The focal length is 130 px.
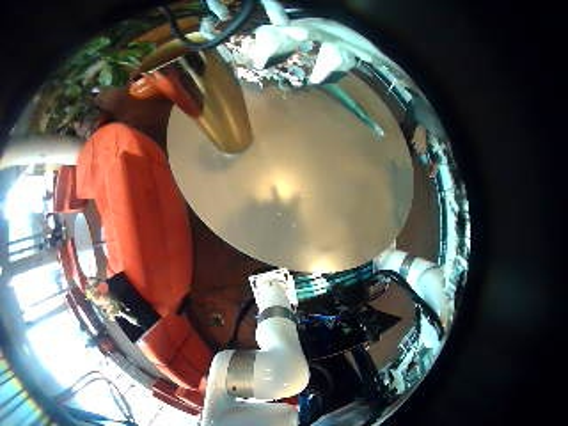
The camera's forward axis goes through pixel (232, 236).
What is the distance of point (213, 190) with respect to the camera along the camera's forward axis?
336 mm

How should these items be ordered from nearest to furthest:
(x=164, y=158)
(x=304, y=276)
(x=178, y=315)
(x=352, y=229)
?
(x=352, y=229) → (x=304, y=276) → (x=164, y=158) → (x=178, y=315)

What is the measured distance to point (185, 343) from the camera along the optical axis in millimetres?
1166

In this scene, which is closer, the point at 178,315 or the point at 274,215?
the point at 274,215

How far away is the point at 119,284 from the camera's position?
591 mm

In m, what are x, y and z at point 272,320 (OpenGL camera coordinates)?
(0.088, -0.183, -0.250)

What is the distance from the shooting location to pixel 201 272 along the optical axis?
3.748ft

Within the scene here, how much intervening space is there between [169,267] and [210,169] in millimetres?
730

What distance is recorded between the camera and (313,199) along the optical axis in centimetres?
28.6

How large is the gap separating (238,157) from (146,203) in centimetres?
63.6

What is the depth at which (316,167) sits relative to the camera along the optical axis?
27.0 cm

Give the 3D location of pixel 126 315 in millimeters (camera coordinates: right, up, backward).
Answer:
(-560, -423, -520)

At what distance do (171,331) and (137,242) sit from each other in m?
0.99

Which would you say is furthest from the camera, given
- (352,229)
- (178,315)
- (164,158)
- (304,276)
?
(178,315)

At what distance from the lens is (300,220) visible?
301 mm

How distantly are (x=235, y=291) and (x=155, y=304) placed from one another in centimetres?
65.2

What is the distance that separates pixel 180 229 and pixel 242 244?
714 millimetres

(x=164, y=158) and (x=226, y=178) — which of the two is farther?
(x=164, y=158)

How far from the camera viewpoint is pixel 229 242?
35.0 centimetres

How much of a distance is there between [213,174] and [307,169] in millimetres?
240

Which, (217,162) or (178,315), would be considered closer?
(217,162)

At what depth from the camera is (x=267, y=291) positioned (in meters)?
0.38

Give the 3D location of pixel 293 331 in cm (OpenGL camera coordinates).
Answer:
(12.9, -19.7, -22.2)
